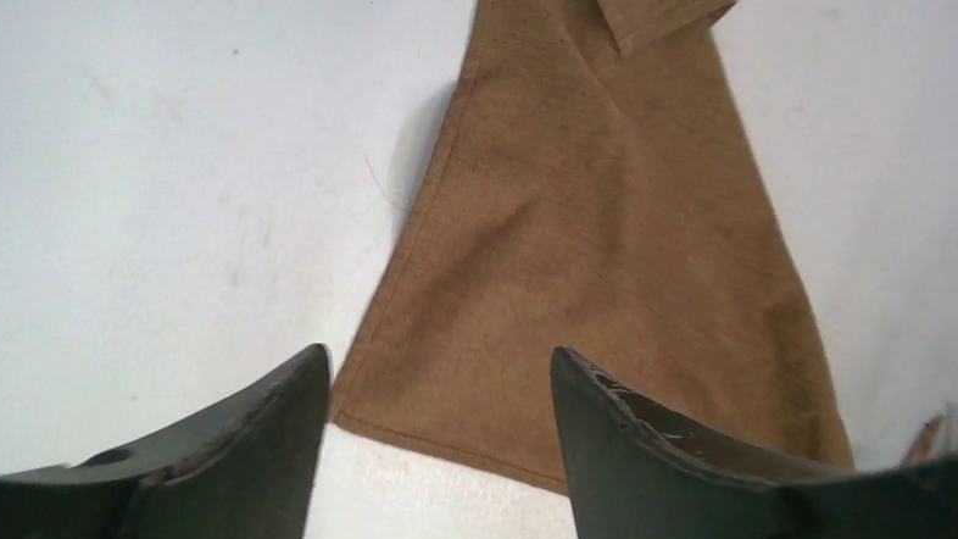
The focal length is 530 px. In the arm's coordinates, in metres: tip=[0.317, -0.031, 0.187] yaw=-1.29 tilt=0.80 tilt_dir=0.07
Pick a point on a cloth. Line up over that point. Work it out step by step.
Cloth: pixel (606, 244)
Spot straight below the gripper: (381, 293)
Gap right in the picture ≈ 0.150 m
Gap up in the picture ≈ 0.030 m
Picture right, in the arm's axes = (cos(yaw), sin(yaw)) = (cos(-1.29), sin(-1.29)) = (0.277, -0.961)
Picture up, in the arm's axes = (-sin(yaw), cos(yaw)) = (0.961, 0.277)
Move = gap right * picture right + gap up * picture up = 0.150 * (0.277, -0.961) + 0.030 * (0.961, 0.277) = (0.070, -0.136) m
Goal = tip + move = (0.317, -0.031) + (0.070, -0.136) = (0.387, -0.167) m
Length of the move = sqrt(0.070^2 + (-0.136)^2) = 0.153 m
Lined up before moving (within 0.02 m)? 0.153 >= 0.02, so no
